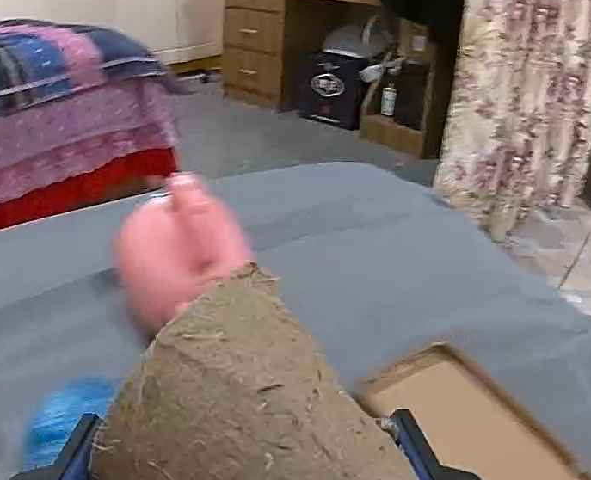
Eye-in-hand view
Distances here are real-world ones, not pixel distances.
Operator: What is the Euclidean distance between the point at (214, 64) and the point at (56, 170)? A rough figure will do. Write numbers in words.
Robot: two hundred twenty centimetres
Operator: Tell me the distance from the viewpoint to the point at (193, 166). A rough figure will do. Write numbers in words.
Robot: one hundred eighty-three centimetres
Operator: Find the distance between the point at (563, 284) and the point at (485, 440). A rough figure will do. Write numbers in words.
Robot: one hundred twenty-six centimetres
